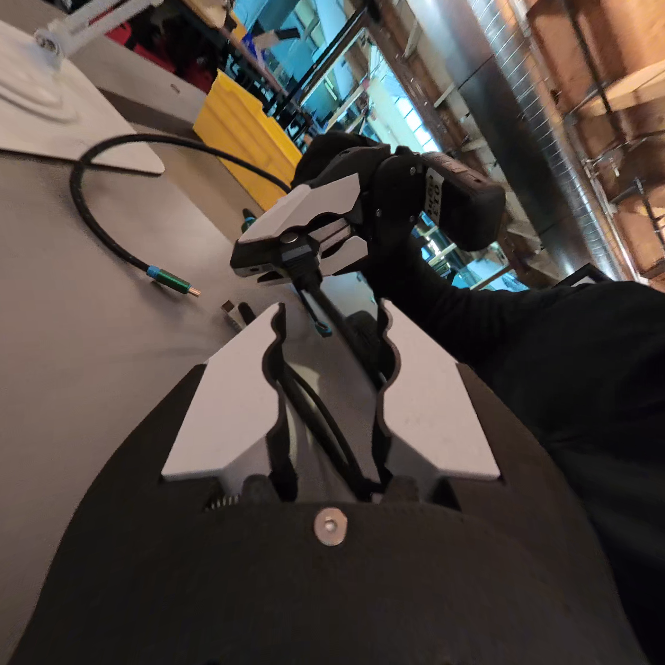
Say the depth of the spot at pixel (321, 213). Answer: 213 mm
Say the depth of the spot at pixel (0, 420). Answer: 126 mm
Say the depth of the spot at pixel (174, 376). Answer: 203 mm
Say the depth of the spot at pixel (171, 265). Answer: 266 mm
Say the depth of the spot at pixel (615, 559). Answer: 228 mm
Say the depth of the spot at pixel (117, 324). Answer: 193 mm
